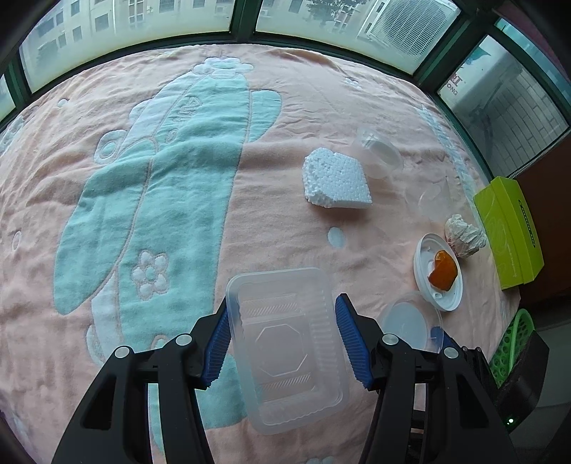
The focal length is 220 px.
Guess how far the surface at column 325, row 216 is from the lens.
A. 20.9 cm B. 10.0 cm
A. 20.9 cm

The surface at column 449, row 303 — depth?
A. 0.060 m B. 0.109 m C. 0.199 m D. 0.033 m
C. 0.199 m

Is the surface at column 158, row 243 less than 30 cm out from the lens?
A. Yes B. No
A. Yes

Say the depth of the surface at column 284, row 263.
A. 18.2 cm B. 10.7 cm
A. 18.2 cm

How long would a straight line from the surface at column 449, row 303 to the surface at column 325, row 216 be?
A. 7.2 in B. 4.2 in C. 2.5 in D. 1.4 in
A. 7.2 in

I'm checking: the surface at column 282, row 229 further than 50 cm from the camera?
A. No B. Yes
A. No

